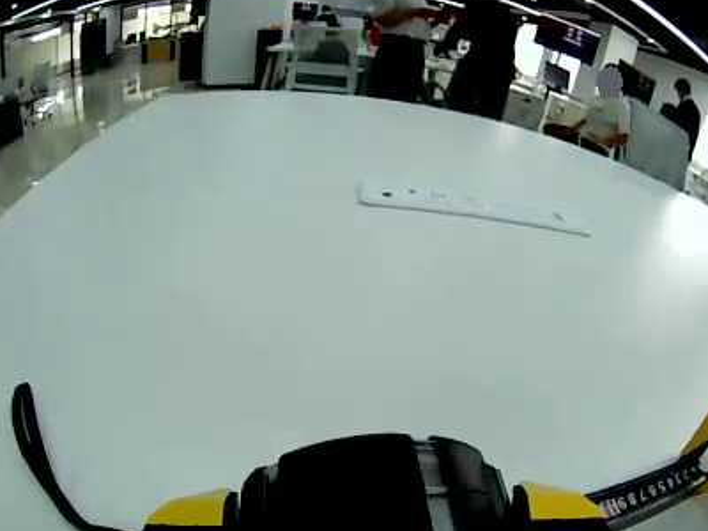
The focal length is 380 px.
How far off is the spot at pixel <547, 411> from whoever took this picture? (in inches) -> Roughly 7.6 inches.
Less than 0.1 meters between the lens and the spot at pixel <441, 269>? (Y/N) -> N
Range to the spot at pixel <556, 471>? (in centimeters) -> Close to 16.0 centimeters.
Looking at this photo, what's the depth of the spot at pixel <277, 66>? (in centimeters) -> Approximately 317.3 centimeters.
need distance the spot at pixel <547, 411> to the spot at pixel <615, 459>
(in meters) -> The distance is about 0.057 meters.
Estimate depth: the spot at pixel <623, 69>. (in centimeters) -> About 290.1 centimeters.
